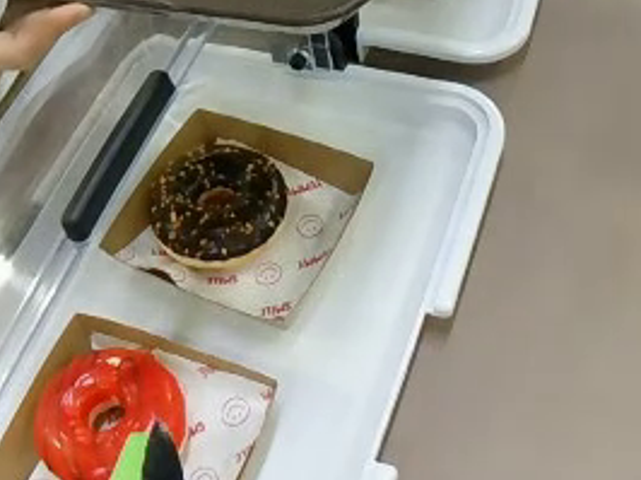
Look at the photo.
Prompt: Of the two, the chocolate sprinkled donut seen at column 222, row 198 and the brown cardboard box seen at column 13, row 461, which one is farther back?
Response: The chocolate sprinkled donut

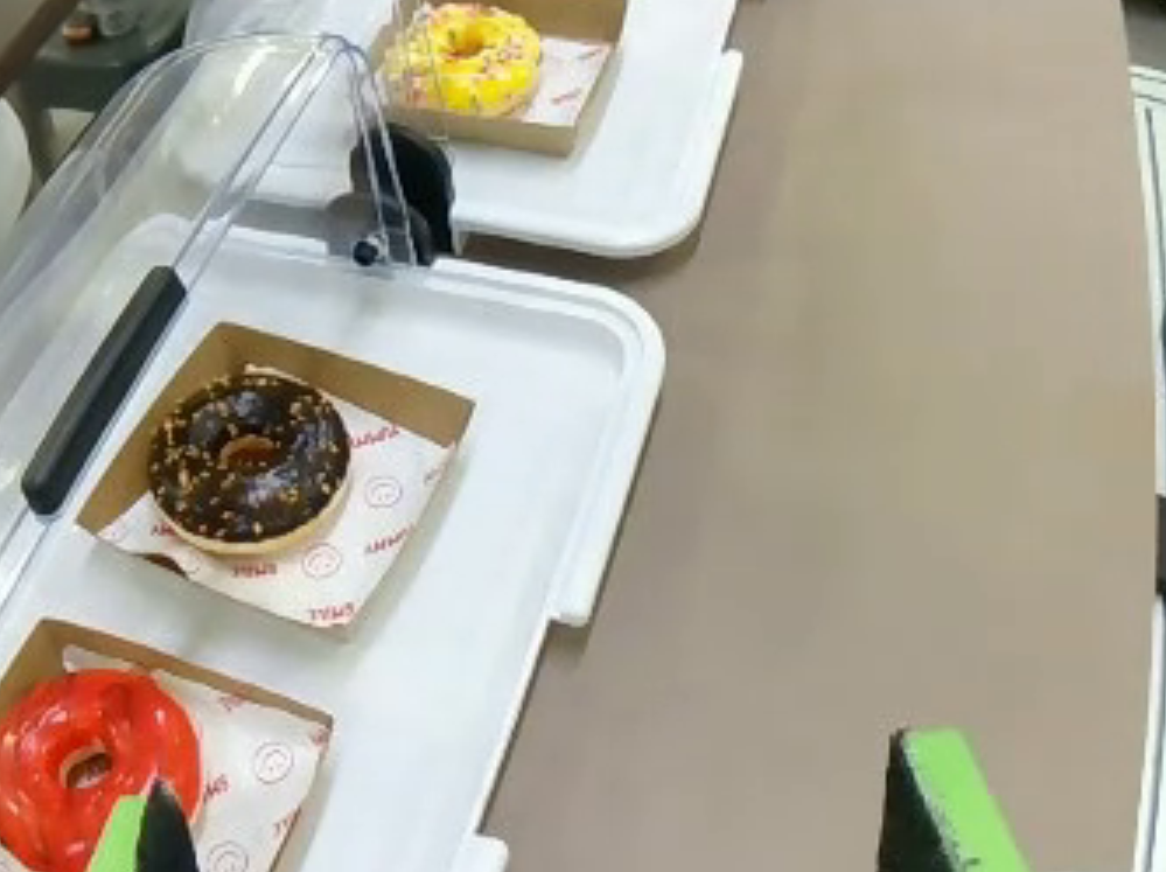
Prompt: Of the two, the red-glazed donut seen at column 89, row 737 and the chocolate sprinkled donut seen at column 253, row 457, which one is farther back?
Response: The chocolate sprinkled donut

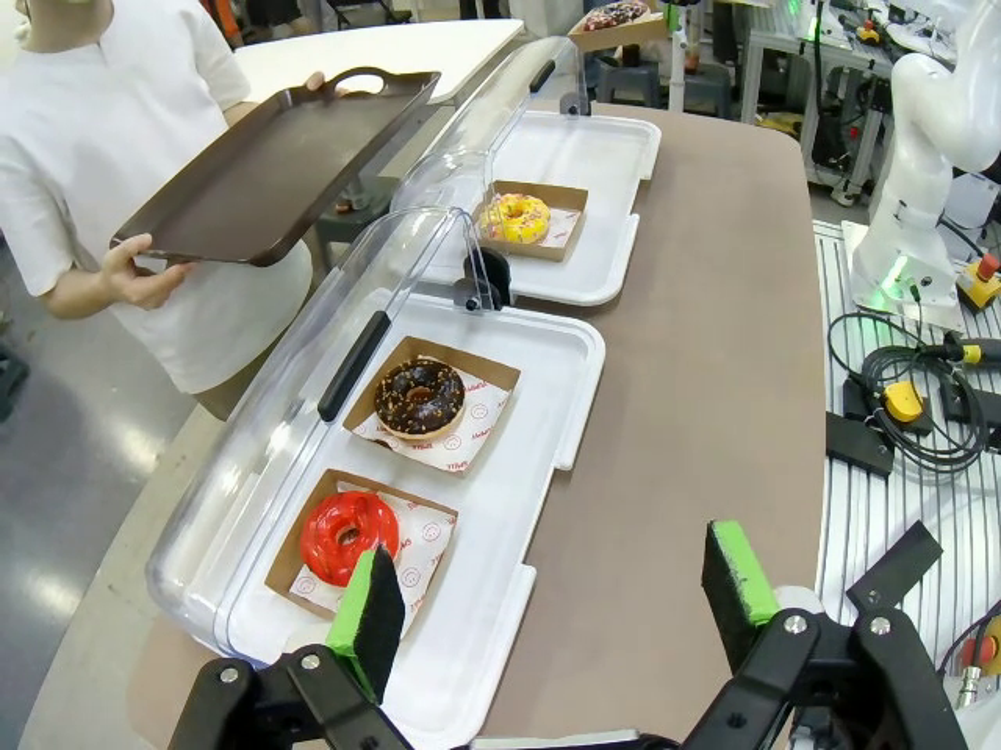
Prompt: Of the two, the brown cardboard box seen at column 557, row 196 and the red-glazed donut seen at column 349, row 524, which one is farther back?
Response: The brown cardboard box

